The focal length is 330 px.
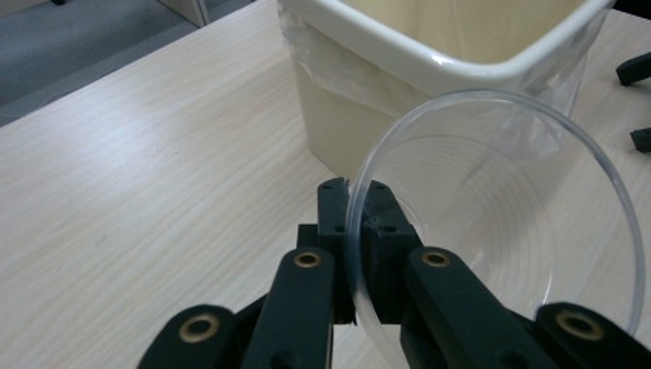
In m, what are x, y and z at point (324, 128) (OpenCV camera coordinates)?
(-0.001, -0.043, 0.256)

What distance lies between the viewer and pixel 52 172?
308 mm

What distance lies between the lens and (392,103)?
0.17 m

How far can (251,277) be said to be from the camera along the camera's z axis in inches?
9.56

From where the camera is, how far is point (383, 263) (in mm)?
80

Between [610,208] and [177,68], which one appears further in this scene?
[177,68]

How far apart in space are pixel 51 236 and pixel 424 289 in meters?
0.32

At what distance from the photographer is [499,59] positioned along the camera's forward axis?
0.887ft

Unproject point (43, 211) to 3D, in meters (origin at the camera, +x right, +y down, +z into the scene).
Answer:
(-0.242, 0.023, 0.283)

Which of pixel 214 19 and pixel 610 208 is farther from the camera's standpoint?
pixel 214 19

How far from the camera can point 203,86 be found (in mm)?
372

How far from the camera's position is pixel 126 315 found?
9.05 inches

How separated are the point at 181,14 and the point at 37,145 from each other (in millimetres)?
1713

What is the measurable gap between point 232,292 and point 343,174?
127mm

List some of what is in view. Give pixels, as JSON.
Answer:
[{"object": "clear plastic cup", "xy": [498, 231]}]

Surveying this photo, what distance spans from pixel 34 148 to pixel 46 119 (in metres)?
0.04

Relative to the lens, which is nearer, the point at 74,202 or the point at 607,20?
the point at 74,202

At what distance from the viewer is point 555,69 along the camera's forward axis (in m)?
0.17
